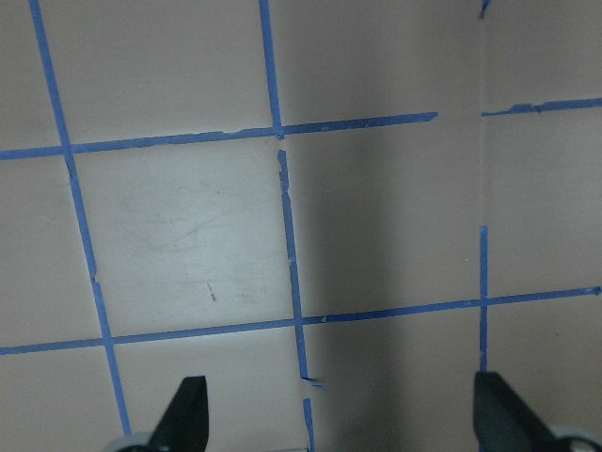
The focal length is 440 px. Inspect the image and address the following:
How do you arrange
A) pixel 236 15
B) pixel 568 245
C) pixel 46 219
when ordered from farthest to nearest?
pixel 568 245 > pixel 46 219 > pixel 236 15

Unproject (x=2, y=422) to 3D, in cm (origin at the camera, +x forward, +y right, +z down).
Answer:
(56.9, -39.6, 25.6)

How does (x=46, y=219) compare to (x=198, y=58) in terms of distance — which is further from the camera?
(x=46, y=219)

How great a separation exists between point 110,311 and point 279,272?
0.21m

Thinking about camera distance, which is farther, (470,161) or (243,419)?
(243,419)

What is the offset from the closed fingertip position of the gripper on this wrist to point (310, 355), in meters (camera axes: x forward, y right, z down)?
(0.410, -0.003, 0.109)

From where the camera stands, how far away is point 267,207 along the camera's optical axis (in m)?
0.52

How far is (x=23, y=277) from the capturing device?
0.53 m

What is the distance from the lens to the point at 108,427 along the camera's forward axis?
579 mm

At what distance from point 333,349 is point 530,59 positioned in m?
0.42

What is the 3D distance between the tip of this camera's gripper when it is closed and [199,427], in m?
0.05

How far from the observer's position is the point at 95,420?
0.57 m

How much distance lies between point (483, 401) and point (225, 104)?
0.43 metres

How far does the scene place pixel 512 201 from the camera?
53.6 centimetres

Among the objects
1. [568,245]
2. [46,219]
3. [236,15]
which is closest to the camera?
[236,15]

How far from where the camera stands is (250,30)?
47.5 cm

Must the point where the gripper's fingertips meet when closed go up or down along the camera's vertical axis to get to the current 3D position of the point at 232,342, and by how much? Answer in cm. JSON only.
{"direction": "down", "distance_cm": 8.9}

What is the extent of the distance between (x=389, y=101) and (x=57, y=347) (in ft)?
1.66

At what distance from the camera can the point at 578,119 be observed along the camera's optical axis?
51.7cm

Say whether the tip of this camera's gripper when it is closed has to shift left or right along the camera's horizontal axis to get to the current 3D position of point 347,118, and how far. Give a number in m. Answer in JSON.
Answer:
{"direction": "right", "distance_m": 0.038}

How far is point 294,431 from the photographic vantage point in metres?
0.60

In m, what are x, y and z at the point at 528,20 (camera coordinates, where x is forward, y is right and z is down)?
(0.488, 0.252, -0.233)

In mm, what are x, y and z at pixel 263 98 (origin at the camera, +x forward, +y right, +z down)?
(492, -45, -146)

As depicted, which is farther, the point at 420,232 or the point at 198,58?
the point at 420,232

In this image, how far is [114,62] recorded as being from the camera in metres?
0.47

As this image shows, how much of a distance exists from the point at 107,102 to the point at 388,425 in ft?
1.78

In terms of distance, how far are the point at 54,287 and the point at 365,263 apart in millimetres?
382
